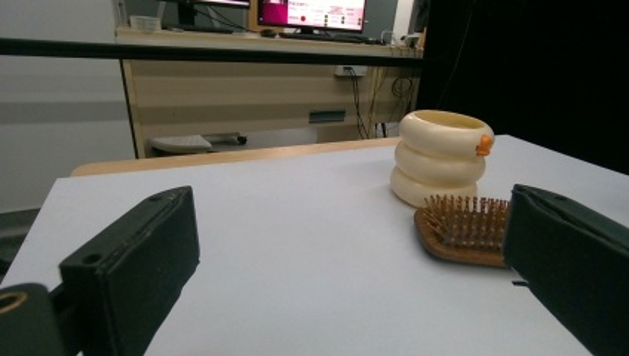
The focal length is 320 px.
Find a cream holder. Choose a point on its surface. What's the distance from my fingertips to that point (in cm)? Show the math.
Where the fingertips would meet: pixel (342, 199), depth ≈ 11.4 cm
Cream holder: pixel (444, 147), depth ≈ 33.0 cm
Ahead = object depth - fingertip depth = 33.0 - 11.4 = 21.6 cm
Right of the fingertips ≈ 12.3 cm
Down from the fingertips ≈ -3.9 cm
Distance = √(ahead² + right² + down²) = √(21.6² + 12.3² + (-3.9)²) = 25.2 cm
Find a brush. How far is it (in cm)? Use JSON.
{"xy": [459, 221], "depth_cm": 30.4}
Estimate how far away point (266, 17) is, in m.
1.687
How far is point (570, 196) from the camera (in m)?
0.436
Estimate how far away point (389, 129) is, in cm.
199.0
